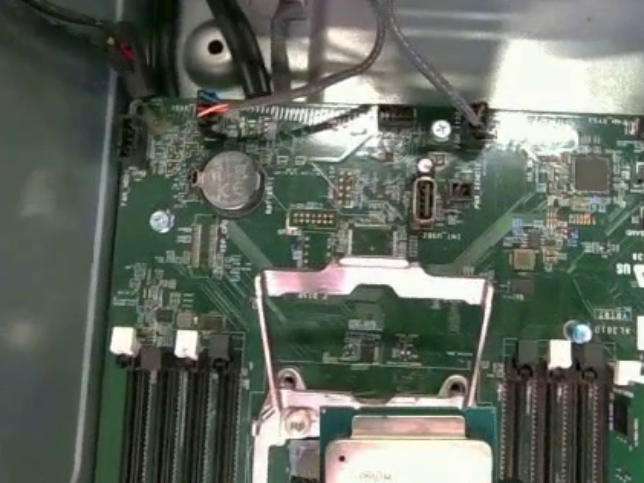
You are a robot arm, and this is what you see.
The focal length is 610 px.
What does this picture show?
It shows a green computer motherboard inside a metal case, with a processor, an open metal retention frame, memory slots on both sides and a round coin battery.

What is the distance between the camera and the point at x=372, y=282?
Approximately 15.4 cm

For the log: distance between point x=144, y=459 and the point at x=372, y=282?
Approximately 10.7 cm

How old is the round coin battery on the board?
Can't tell from the photo.

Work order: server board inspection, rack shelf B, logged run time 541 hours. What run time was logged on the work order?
The logged run time was 541 hours.

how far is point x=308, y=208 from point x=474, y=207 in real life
Approximately 5.7 cm

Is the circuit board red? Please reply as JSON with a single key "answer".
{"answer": "no"}

